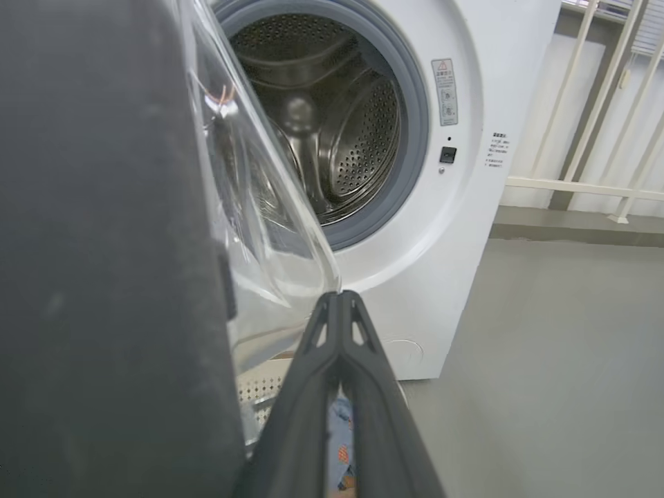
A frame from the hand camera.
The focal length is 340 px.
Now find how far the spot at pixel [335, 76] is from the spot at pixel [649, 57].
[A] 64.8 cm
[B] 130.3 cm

B

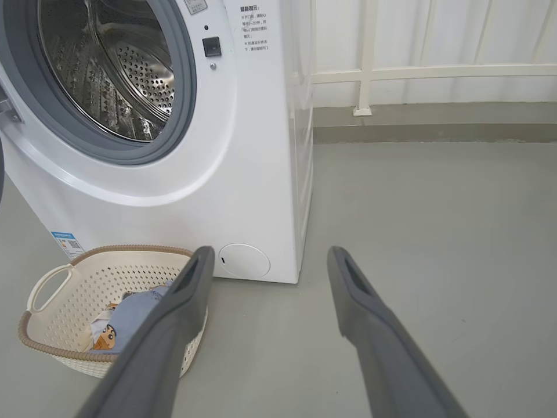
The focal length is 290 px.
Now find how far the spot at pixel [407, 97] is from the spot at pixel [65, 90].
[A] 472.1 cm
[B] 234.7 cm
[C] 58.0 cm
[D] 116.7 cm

D

